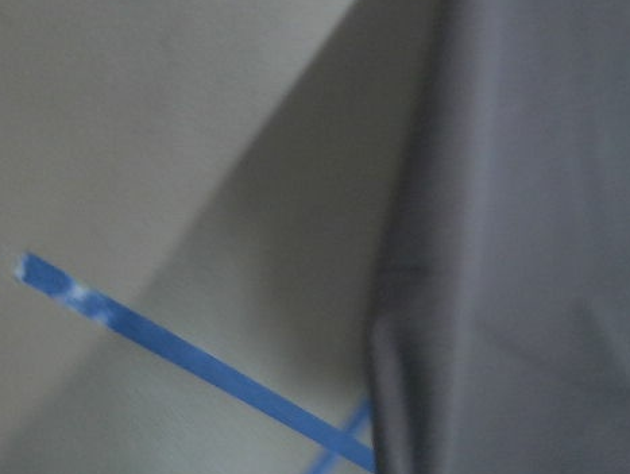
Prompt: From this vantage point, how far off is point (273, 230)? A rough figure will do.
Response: Roughly 23 centimeters from the viewpoint.

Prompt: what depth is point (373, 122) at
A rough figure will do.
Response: Roughly 23 centimeters from the viewpoint.

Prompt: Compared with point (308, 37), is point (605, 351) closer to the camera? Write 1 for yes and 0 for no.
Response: 0

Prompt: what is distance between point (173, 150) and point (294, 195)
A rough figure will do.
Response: Straight line: 5 centimeters.

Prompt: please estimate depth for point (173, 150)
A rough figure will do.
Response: Close to 21 centimeters.

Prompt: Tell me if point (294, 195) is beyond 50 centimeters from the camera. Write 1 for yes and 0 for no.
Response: 0

